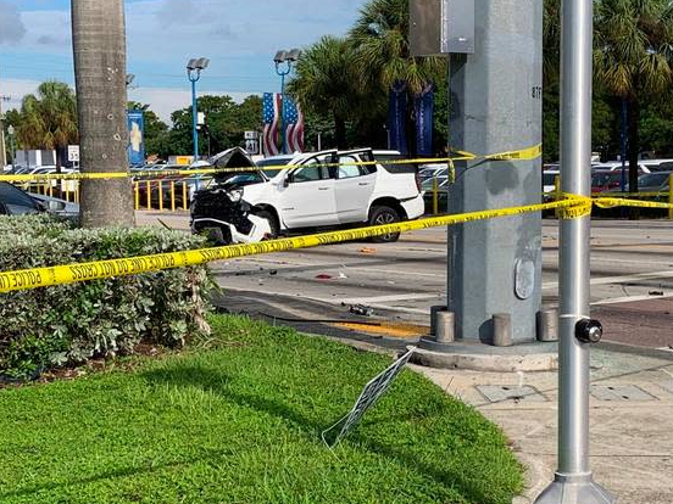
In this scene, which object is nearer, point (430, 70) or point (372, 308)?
point (372, 308)

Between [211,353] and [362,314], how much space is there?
145 inches

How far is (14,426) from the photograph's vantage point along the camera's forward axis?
7464 mm

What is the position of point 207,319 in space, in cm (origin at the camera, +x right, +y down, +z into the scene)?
(-110, 58, 1122)

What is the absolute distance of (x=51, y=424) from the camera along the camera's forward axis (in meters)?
7.49

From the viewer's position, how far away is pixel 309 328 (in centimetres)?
1248

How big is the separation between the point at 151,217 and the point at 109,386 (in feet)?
114

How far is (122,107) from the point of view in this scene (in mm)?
11453

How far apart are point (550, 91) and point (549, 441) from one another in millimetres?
61148

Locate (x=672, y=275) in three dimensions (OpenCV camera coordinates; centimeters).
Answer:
(434, 30, 1669)

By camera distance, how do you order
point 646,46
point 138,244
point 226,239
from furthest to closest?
point 646,46, point 226,239, point 138,244

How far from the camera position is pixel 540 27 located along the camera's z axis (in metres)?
9.72

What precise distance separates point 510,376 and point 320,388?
160cm

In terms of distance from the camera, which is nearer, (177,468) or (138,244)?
(177,468)

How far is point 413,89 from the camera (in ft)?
155

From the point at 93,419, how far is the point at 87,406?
1.40 ft

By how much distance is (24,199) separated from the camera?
63.2ft

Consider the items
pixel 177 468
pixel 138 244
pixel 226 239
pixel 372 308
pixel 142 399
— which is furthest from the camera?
pixel 226 239

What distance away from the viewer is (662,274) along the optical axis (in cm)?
1685

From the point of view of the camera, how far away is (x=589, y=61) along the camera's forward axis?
5.15 metres

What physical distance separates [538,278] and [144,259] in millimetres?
5473

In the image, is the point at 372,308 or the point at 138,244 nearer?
the point at 138,244

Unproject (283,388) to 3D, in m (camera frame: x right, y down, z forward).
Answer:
(-0.34, 0.88, 8.34)
